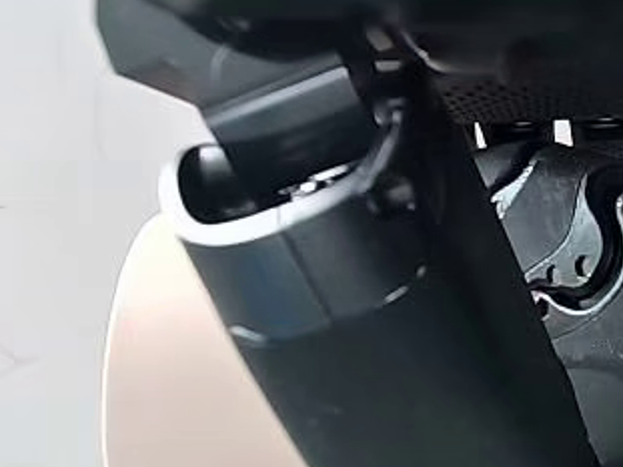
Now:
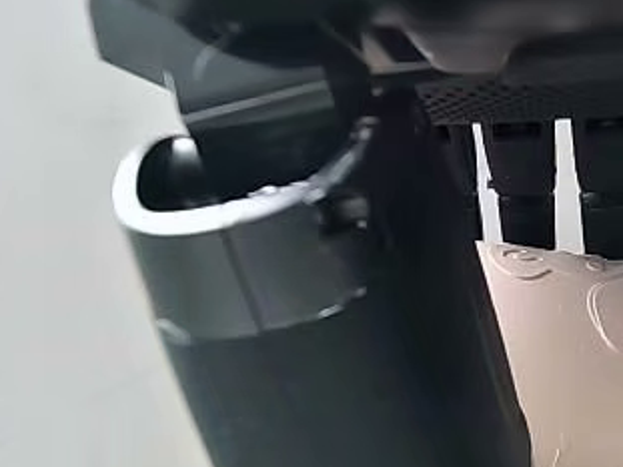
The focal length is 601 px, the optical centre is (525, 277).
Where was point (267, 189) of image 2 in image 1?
moved
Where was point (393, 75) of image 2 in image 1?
on the gripper
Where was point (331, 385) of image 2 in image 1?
on the gripper
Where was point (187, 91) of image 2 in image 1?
on the gripper
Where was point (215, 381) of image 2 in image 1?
on the gripper
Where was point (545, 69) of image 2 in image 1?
on the gripper
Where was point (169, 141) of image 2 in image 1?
on the gripper
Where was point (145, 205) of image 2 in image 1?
on the gripper
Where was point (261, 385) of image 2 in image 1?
on the gripper
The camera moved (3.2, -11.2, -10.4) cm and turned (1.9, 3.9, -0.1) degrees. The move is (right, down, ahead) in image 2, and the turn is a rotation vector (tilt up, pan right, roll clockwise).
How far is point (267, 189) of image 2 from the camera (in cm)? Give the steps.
Match in image 1: it moved, so can't triangulate
Depth by eye ~ 6.0 cm
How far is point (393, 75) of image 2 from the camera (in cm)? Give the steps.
Match in image 1: it moves with the camera, so can't triangulate
Depth by eye ~ 6.3 cm
